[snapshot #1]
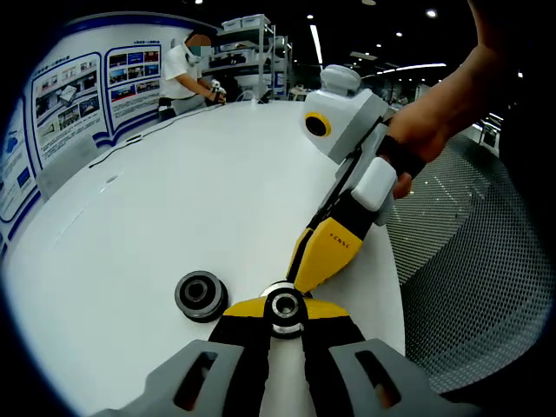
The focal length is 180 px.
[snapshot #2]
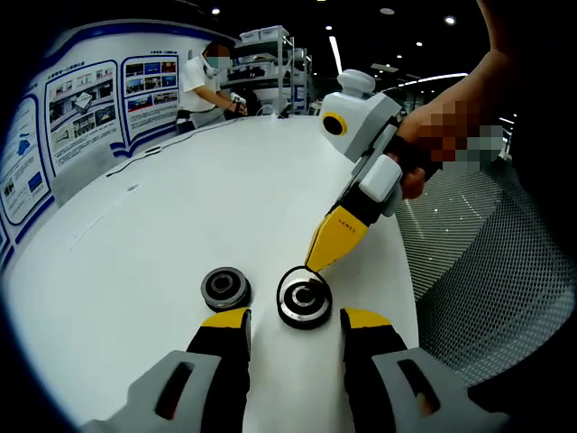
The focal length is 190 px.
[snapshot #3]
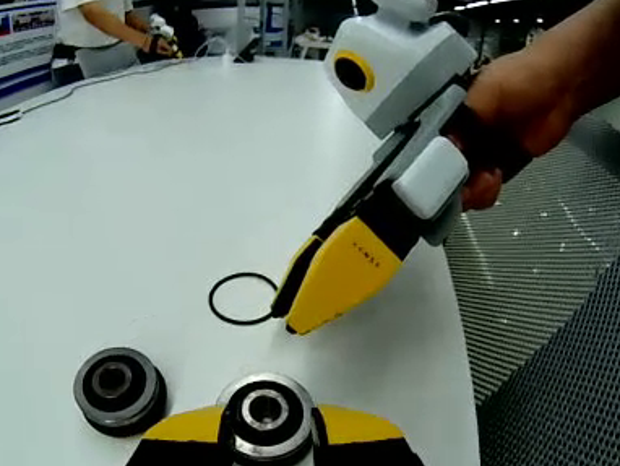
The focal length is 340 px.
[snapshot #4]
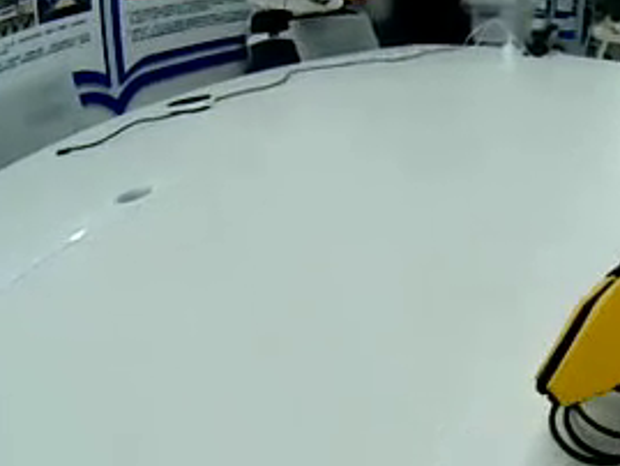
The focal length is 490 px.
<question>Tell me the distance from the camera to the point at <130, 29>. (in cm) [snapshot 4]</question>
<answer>The depth is 216.7 cm.</answer>
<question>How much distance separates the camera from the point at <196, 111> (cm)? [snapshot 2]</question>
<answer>That's 123.1 cm.</answer>
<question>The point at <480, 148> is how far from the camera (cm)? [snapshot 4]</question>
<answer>Close to 48.5 cm.</answer>
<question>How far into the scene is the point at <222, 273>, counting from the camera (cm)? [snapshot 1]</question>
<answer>Somewhere near 16.2 cm.</answer>
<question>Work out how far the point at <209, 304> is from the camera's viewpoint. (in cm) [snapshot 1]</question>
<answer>11.9 cm, roughly.</answer>
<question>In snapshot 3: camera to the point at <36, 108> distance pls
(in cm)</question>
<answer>Looks like 69.1 cm.</answer>
